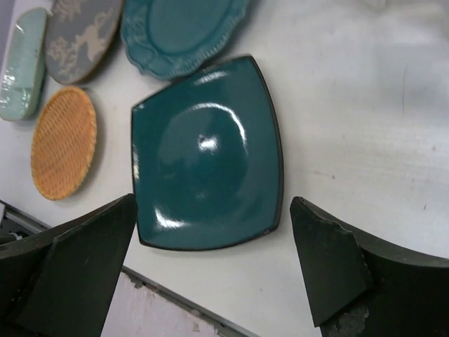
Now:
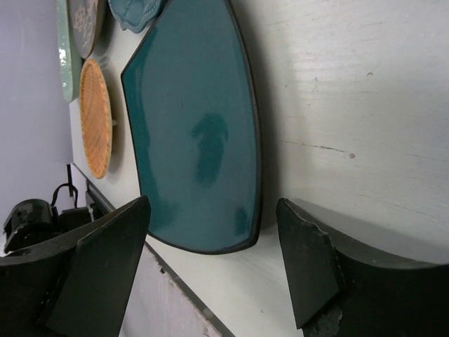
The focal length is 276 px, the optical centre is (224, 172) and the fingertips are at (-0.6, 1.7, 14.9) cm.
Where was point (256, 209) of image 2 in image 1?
[278, 203]
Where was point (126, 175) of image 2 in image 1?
[93, 199]
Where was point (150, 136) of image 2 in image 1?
[159, 160]
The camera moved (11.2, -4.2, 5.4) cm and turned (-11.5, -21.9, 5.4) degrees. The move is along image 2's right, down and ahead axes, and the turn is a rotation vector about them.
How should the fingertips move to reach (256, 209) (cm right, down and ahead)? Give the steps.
Same point in image 1: (278, 203)
Lens distortion: small
Corrected for the turn = (278, 203) rotated by (11.5, 21.9, -5.4) degrees = (404, 136)
Disparity in x = 404 - 256 = 148 px
Pixels from centre = 404 - 224 = 180 px
Depth = (focal length × move right - pixels from centre × move ahead) / disparity = (276 × 11.2 - 180 × 5.4) / 148 = (3091.2 - 972) / 148 = 2119.2 / 148 = 14.3 cm
Right of the camera = (x - centre x) × depth / focal length = (256 - 224) × 14.3 / 276 = 1.7 cm
Down from the camera = (y - centre y) × depth / focal length = (209 - 172) × 14.3 / 276 = 1.9 cm
From the fingertips = (right, down, depth) - fingertips = (1.7, 1.9, 14.3) - (-0.6, 1.7, 14.9) = (2.3, 0.2, -0.6) cm
Between the fingers? maybe
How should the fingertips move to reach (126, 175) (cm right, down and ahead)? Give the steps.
Same point in image 1: (93, 199)
Lens distortion: small
Corrected for the turn = (93, 199) rotated by (11.5, 21.9, -5.4) degrees = (208, 149)
Disparity in x = 208 - 126 = 82 px
Pixels from centre = 208 - 224 = -16 px
Depth = (focal length × move right - pixels from centre × move ahead) / disparity = (276 × 11.2 - (-16) × 5.4) / 82 = (3091.2 - (-86.4)) / 82 = 3177.6 / 82 = 38.8 cm
Right of the camera = (x - centre x) × depth / focal length = (126 - 224) × 38.8 / 276 = -13.8 cm
Down from the camera = (y - centre y) × depth / focal length = (175 - 172) × 38.8 / 276 = 0.4 cm
From the fingertips = (right, down, depth) - fingertips = (-13.8, 0.4, 38.8) - (-0.6, 1.7, 14.9) = (-13.2, -1.3, 23.9) cm
Between the fingers? no
